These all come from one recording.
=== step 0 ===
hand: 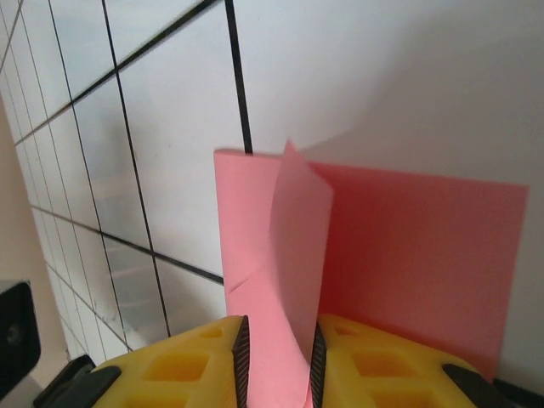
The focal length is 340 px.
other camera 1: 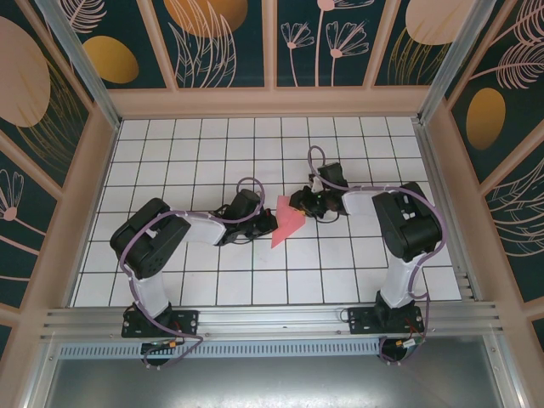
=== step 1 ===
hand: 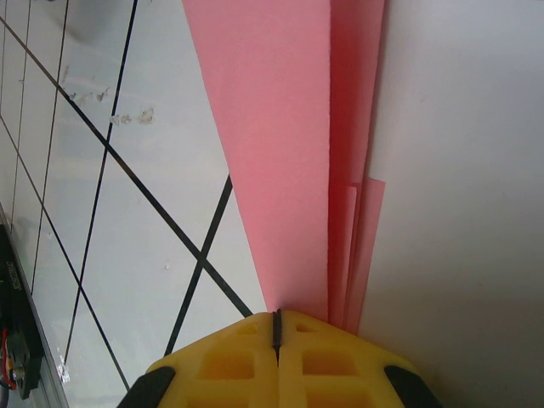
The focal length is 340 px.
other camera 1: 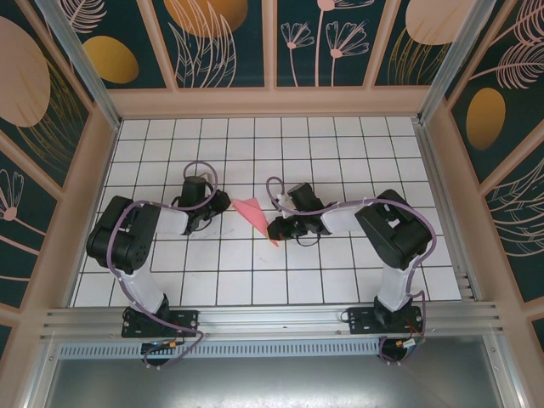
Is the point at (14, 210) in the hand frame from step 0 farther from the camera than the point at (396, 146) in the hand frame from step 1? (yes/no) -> Yes
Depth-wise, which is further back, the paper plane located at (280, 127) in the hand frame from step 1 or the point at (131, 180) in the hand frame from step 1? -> The point at (131, 180) in the hand frame from step 1
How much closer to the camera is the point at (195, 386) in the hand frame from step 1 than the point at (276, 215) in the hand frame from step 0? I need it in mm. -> 44mm
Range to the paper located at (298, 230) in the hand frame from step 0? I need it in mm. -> 96mm
